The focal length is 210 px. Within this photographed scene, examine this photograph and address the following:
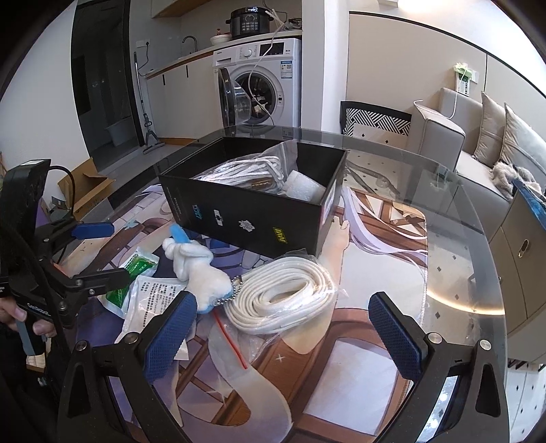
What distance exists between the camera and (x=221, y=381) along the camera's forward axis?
4.66 inches

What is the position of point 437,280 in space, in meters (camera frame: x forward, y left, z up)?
(0.172, -0.163, -0.047)

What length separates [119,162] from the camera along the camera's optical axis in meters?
1.638

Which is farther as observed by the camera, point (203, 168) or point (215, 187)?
point (203, 168)

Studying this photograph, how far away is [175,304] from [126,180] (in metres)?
1.860

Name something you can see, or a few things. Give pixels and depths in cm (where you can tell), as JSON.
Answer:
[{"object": "round glass table", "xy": [444, 239]}, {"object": "sofa", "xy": [466, 122]}, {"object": "plush toy", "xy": [201, 269], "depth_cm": 15.8}, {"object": "black box", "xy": [256, 211], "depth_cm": 16.7}, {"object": "patterned chair", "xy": [375, 119], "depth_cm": 126.7}]

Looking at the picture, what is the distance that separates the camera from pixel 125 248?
0.213 m

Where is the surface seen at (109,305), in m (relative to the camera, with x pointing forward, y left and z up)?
(0.137, 0.163, -0.065)

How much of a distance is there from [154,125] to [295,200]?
2518 mm

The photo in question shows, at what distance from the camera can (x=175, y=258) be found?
16.6 centimetres

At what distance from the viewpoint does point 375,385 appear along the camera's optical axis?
112 millimetres

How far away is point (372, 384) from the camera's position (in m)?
0.113

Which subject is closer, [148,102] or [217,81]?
[217,81]

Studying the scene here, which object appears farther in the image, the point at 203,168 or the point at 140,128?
the point at 140,128

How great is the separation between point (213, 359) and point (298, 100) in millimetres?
1234

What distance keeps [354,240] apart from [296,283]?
0.310 feet

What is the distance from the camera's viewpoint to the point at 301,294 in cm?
14.7

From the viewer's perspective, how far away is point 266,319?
13.9cm
